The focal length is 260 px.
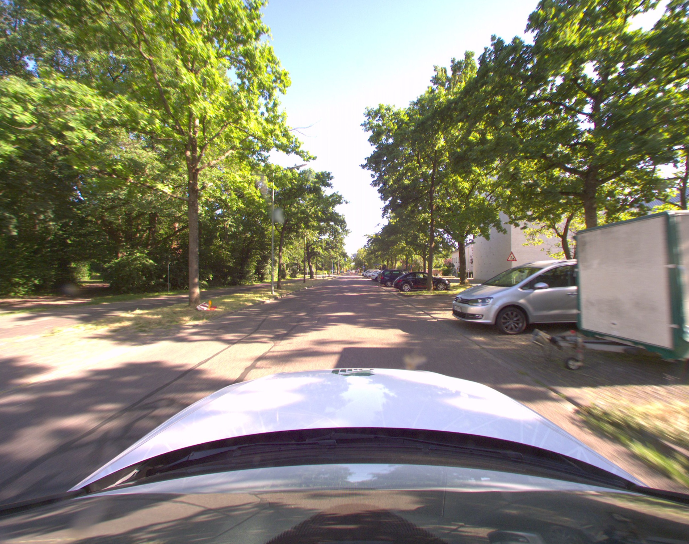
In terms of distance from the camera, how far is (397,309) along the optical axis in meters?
10.3

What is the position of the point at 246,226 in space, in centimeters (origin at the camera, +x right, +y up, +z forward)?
(-908, 379, 2277)

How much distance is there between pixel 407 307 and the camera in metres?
10.8

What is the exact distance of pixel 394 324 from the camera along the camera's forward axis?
24.0 feet

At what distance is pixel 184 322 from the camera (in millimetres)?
8214

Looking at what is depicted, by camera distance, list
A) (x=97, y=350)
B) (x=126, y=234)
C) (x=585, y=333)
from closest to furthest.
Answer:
1. (x=585, y=333)
2. (x=97, y=350)
3. (x=126, y=234)

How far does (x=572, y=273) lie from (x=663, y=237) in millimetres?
1557

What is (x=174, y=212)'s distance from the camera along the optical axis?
14.2m

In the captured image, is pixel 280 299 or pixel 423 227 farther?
pixel 423 227

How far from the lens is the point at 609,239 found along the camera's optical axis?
13.8 feet

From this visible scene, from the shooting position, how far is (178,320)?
27.4ft

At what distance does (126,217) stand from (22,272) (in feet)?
21.9

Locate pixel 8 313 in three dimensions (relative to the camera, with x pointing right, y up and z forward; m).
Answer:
(-12.09, -1.48, 9.13)

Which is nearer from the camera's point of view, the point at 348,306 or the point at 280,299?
the point at 348,306

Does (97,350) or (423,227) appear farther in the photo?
(423,227)

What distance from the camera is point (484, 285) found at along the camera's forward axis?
7008mm

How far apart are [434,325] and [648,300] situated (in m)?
4.15

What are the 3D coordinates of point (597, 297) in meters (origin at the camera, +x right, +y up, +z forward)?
(4.29, -0.46, 4.46)

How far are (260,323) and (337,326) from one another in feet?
8.41

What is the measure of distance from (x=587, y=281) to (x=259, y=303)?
40.8 feet

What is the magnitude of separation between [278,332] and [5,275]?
22.8 meters

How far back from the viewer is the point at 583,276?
15.6 feet

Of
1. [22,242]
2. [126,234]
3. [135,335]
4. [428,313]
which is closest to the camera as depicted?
[135,335]
